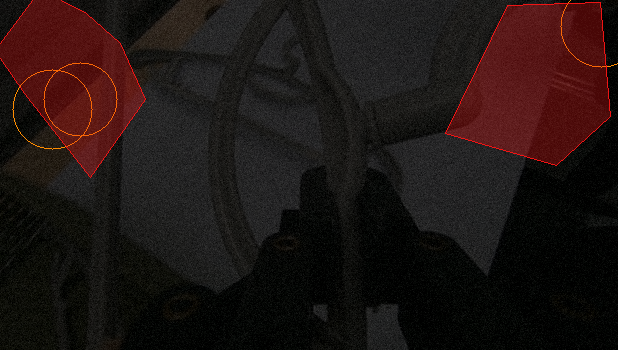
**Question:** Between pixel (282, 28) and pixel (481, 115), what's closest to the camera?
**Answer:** Pixel (481, 115)

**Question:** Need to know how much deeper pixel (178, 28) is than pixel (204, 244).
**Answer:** Around 6.4 in

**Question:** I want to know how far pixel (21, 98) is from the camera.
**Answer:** Around 49.1 in

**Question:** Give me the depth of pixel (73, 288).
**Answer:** Around 12.9 in

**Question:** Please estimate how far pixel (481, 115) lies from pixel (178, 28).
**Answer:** Around 18.8 in

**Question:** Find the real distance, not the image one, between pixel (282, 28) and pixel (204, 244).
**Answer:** Around 13.4 in

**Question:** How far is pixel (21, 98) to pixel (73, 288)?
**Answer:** Around 53.2 in

